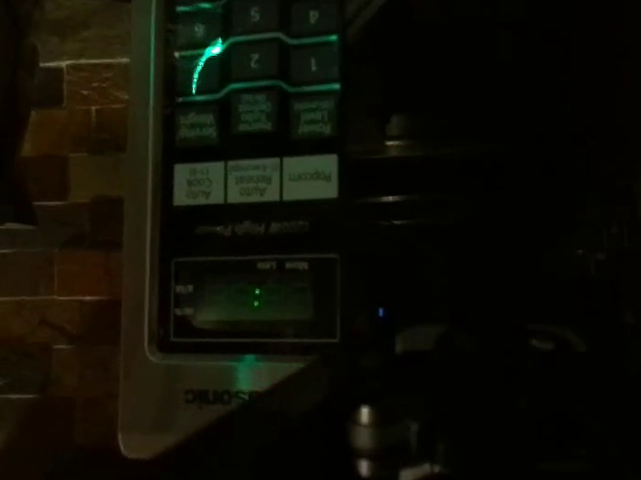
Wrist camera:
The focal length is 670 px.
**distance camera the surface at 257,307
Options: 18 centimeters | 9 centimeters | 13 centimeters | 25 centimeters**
25 centimeters

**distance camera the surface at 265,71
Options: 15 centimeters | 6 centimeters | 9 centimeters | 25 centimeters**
25 centimeters

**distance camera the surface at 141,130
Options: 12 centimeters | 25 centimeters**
25 centimeters

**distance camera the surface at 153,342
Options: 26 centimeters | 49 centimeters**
26 centimeters

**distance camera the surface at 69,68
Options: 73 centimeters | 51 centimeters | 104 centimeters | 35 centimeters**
73 centimeters

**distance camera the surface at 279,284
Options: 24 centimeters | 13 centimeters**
24 centimeters

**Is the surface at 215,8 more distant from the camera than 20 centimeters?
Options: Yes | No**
Yes

